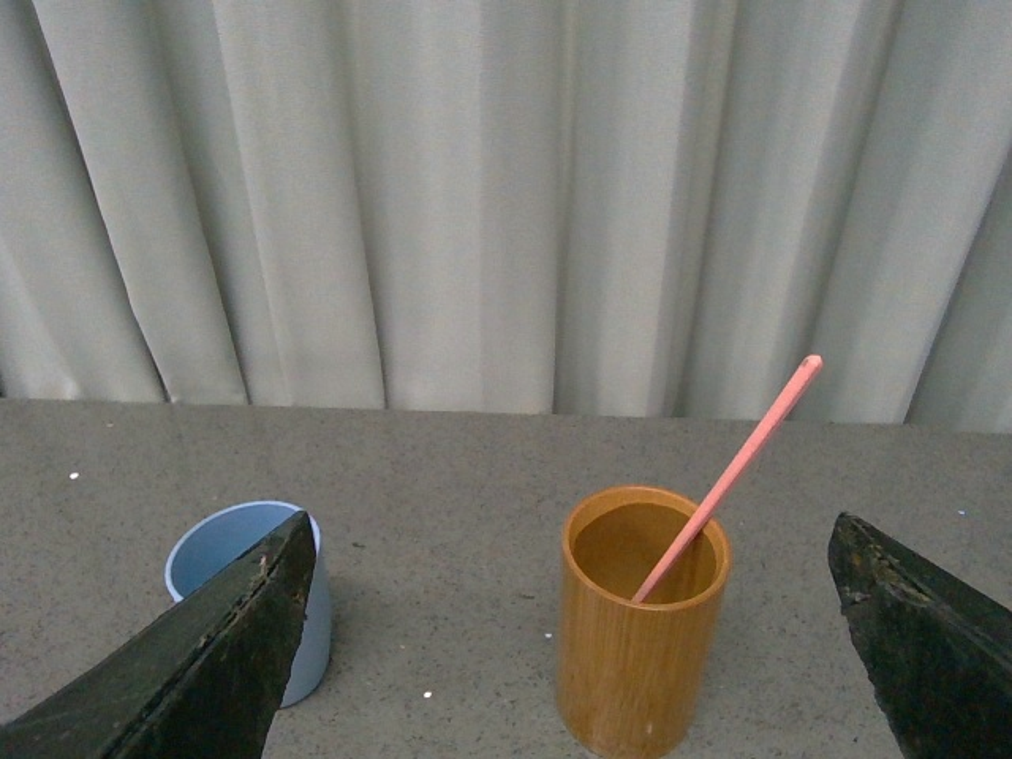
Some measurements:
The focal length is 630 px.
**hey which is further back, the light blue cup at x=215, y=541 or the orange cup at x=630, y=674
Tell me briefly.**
Farther: the light blue cup

